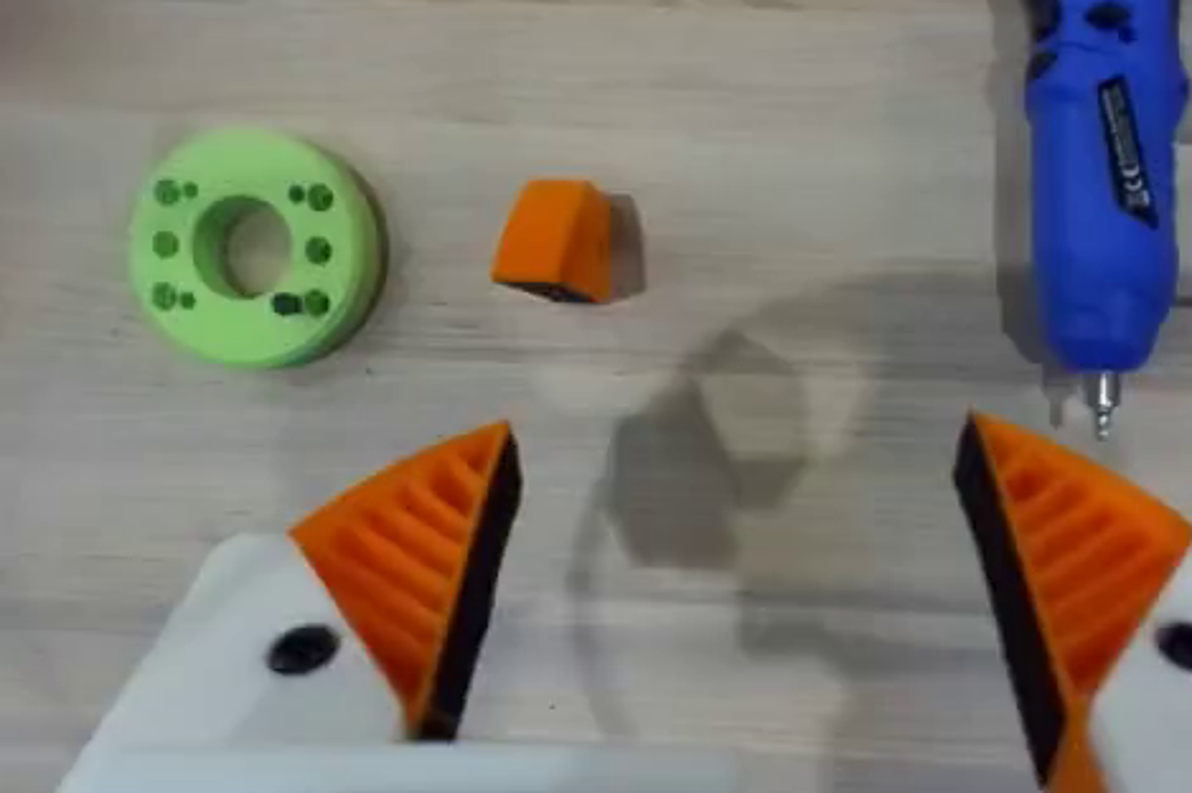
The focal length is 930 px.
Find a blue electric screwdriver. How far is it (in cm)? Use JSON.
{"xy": [1109, 85], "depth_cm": 30.5}
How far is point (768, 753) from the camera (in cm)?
36.0
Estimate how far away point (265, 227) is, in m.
0.357
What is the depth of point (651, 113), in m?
0.353
